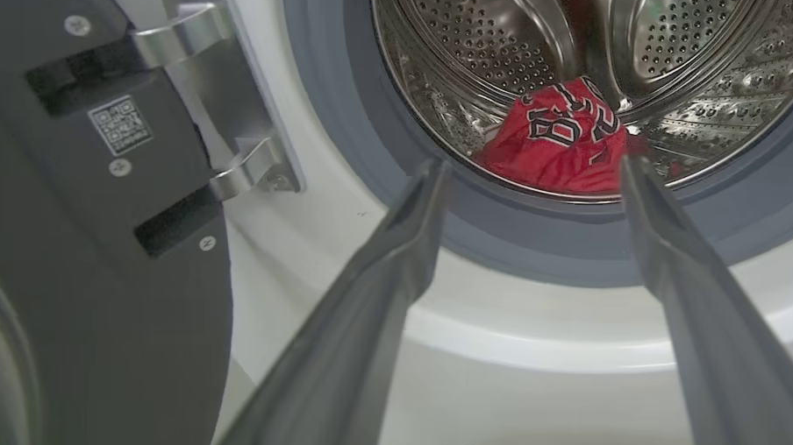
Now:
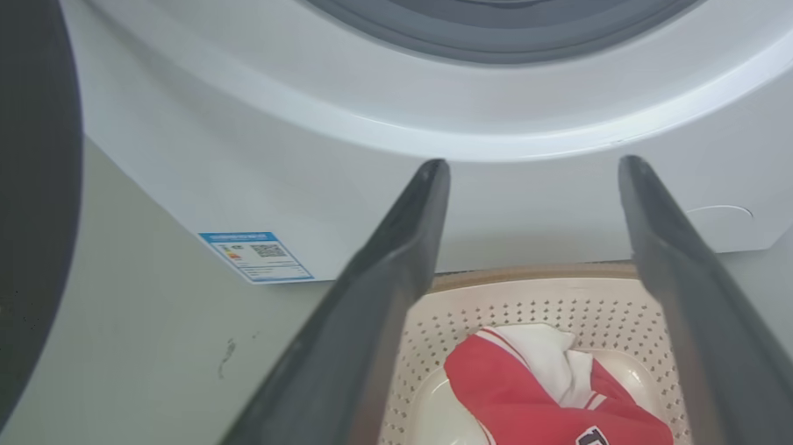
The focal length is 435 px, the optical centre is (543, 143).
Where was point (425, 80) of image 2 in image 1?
[518, 295]
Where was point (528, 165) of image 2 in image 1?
[610, 377]
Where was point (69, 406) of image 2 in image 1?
out of view
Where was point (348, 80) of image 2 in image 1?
[449, 293]
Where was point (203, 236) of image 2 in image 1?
hidden
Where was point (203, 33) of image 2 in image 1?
[332, 255]
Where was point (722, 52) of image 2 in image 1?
out of view
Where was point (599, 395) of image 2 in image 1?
out of view
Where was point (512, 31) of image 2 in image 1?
[603, 257]
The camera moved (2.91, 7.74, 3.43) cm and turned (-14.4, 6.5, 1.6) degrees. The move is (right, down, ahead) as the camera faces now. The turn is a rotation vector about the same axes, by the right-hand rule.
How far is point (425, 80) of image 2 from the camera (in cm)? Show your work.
In image 1: (518, 295)
Lens distortion: small
Corrected for the turn = (518, 295) rotated by (14.4, -6.5, -1.6) degrees = (473, 182)
Disparity in y = 182 − 80 = 102 px
Pixels from centre = 182 − 143 = 39 px
Depth = (focal length × move down − pixels from centre × move ahead) ÷ disparity = (435 × 7.74 − 39 × 3.43) ÷ 102 = (3366.9 − 133.77) ÷ 102 = 3233.13 ÷ 102 = 31.7 cm
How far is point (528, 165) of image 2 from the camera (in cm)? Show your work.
In image 1: (610, 377)
Lens distortion: small
Corrected for the turn = (610, 377) rotated by (14.4, -6.5, -1.6) degrees = (560, 248)
Disparity in y = 248 − 165 = 83 px
Pixels from centre = 248 − 143 = 105 px
Depth = (focal length × move down − pixels from centre × move ahead) ÷ disparity = (435 × 7.74 − 105 × 3.43) ÷ 83 = (3366.9 − 360.15) ÷ 83 = 3006.75 ÷ 83 = 36.2 cm
